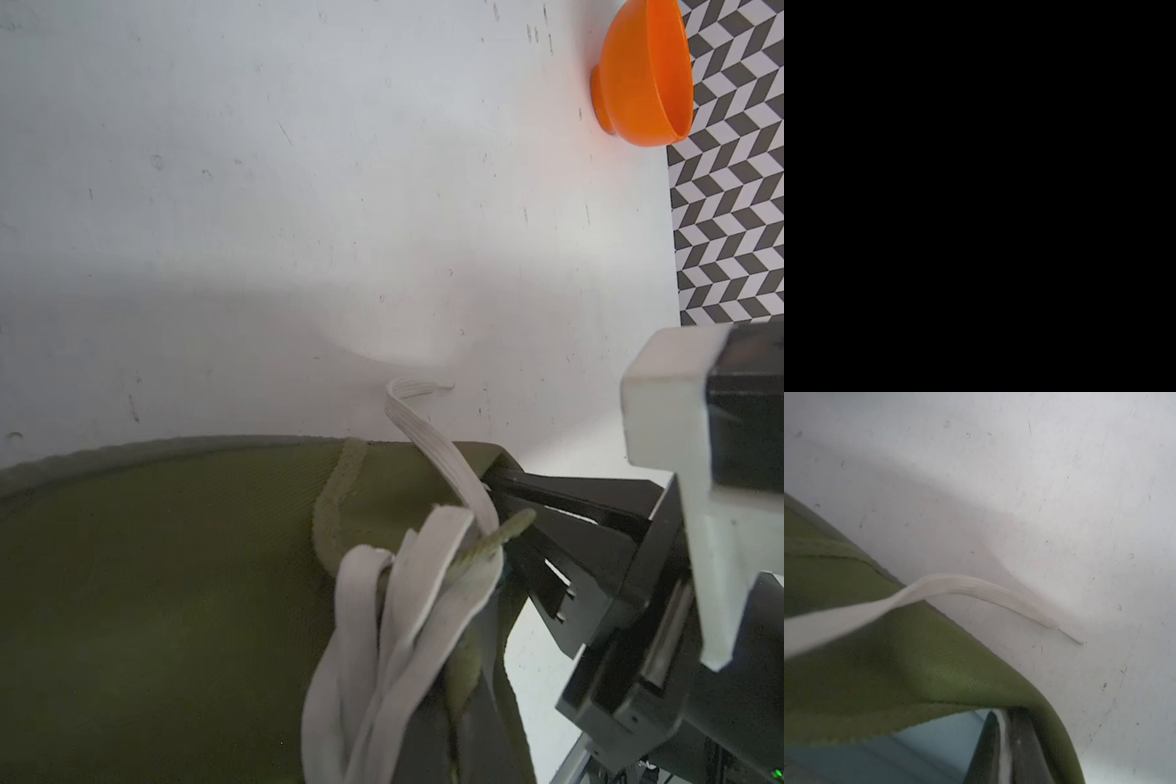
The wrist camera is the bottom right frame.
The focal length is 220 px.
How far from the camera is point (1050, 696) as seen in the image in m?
0.129

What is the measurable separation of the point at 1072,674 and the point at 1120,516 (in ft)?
0.333

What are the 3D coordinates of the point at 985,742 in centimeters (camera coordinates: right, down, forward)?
(0.2, 4.7, 6.9)

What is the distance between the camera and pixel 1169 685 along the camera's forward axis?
0.424 ft

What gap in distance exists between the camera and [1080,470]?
14.9cm

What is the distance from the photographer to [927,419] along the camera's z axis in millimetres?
153

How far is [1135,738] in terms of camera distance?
0.410ft

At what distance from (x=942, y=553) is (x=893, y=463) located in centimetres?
6.7

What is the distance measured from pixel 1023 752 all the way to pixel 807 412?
8.51 inches

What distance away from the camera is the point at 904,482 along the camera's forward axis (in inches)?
5.78

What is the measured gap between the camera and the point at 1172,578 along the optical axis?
140 millimetres

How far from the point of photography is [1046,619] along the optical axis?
13.3 centimetres

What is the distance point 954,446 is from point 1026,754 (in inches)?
6.42

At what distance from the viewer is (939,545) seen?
14.0 cm

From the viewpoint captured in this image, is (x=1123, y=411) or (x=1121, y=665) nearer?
(x=1121, y=665)

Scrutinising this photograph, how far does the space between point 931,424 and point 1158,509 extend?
163mm

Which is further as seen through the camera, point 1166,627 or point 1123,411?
point 1123,411

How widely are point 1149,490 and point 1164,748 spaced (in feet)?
0.499

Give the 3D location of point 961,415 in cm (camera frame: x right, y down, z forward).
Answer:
(-1.2, -11.0, 15.4)

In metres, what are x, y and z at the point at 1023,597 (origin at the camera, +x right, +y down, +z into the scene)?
(0.027, 0.006, 0.133)
